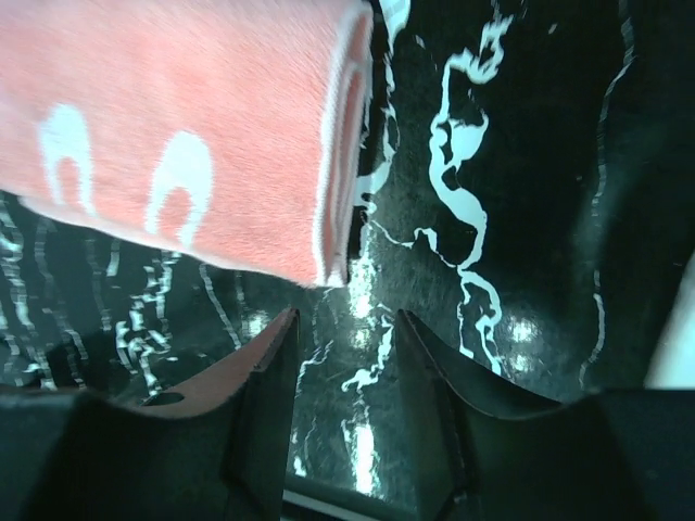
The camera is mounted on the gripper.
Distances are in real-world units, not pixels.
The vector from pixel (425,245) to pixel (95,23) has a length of 7.4 in.
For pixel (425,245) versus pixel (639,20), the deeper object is pixel (425,245).
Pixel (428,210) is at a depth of 7.4 in.
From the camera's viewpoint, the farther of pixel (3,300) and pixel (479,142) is pixel (3,300).
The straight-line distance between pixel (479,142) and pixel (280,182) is 3.4 in.
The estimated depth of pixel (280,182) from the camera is 7.4 in.
